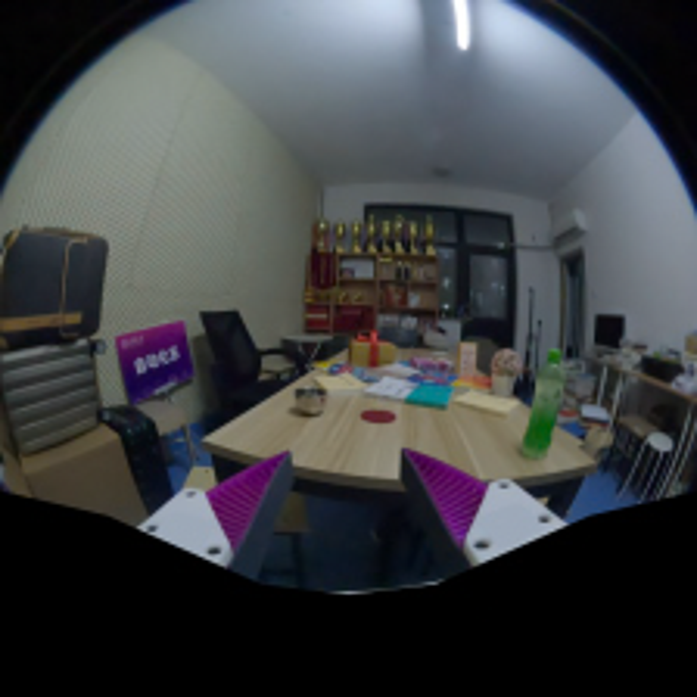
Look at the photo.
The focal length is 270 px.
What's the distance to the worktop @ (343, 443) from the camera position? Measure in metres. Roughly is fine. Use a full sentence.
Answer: Seen from the camera, the worktop @ (343, 443) lies at a depth of 0.5 metres.
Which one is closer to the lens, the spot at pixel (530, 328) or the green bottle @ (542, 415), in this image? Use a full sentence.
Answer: Between the spot at pixel (530, 328) and the green bottle @ (542, 415), the one closer to the camera is the green bottle @ (542, 415).
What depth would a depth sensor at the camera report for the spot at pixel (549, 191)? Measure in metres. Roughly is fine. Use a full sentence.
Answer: The distance between the lens and the spot at pixel (549, 191) is 2.7 metres.
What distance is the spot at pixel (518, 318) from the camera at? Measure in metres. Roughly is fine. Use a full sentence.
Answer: Looking through the camera, the spot at pixel (518, 318) is about 3.5 metres away.
